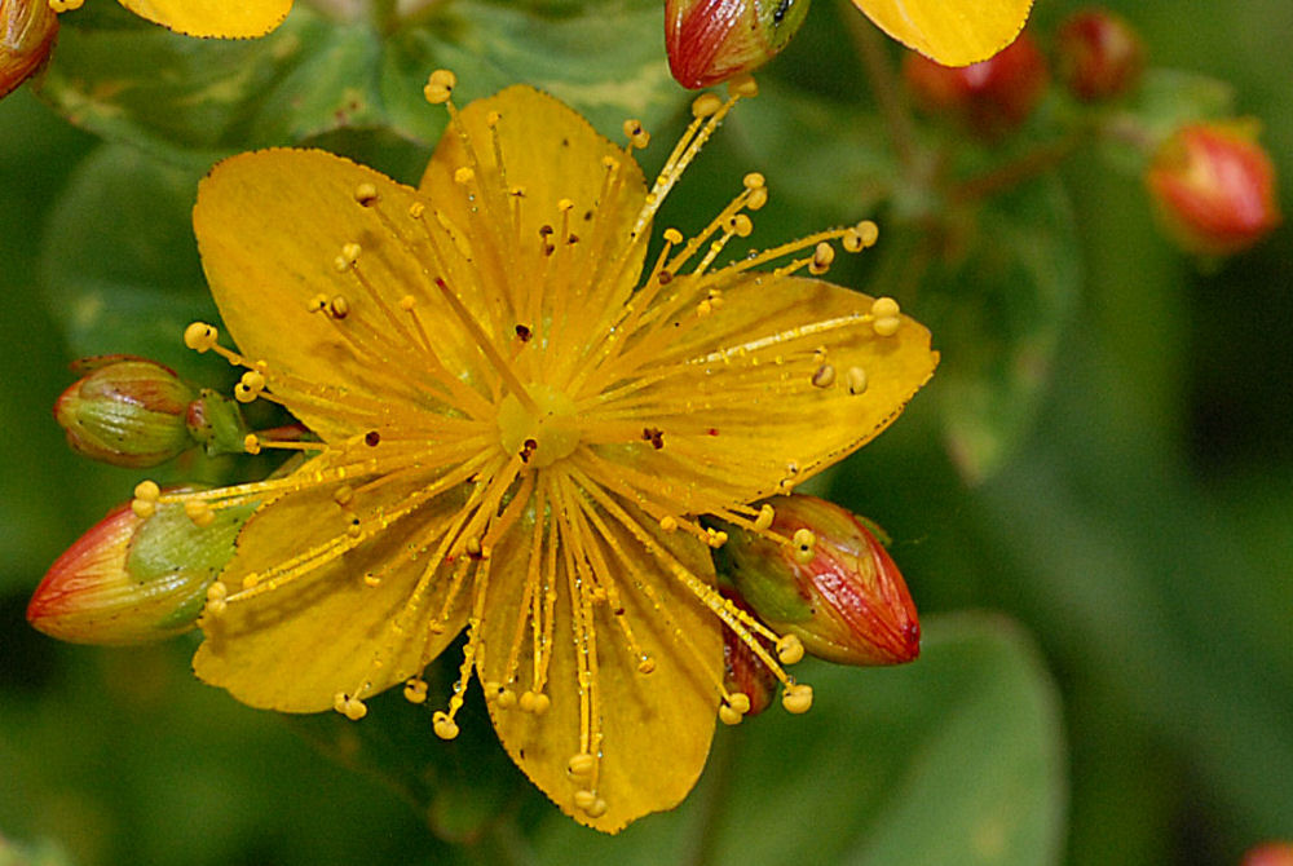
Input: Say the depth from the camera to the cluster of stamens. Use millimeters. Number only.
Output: 67
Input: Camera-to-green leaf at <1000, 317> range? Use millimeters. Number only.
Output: 84
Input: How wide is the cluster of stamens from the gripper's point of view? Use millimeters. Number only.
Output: 18
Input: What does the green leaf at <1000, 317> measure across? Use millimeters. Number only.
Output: 6
